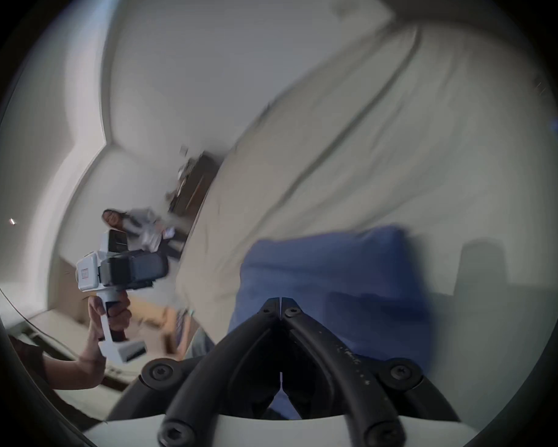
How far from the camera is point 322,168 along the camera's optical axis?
10.98 inches

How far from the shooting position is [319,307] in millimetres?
156

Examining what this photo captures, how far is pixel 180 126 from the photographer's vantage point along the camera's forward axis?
5.021 ft

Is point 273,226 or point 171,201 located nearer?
point 273,226

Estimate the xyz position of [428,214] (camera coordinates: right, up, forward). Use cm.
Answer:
(13.4, 0.8, 11.7)

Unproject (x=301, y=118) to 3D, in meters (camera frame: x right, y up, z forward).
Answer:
(0.070, 0.338, 0.488)

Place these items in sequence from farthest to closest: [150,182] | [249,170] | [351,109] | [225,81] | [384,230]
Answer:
[150,182]
[225,81]
[249,170]
[351,109]
[384,230]

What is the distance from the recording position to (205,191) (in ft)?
5.57

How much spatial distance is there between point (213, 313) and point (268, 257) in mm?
241

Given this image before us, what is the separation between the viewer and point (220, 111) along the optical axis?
133.9 cm

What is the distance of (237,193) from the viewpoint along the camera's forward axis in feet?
2.12

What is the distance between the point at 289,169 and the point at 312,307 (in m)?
0.30

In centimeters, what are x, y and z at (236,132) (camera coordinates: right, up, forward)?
(-43.1, 91.6, 155.8)

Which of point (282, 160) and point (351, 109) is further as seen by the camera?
point (282, 160)

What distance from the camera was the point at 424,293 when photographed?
0.318ft

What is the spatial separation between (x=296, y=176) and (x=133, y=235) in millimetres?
1946

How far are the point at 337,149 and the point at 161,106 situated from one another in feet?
6.57

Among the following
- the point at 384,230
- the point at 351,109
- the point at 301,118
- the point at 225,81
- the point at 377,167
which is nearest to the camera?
the point at 384,230

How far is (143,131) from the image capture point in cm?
158.9

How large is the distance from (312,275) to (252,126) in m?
1.43

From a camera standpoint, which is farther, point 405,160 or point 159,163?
point 159,163

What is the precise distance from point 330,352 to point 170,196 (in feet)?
9.45

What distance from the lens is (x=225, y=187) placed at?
939 mm
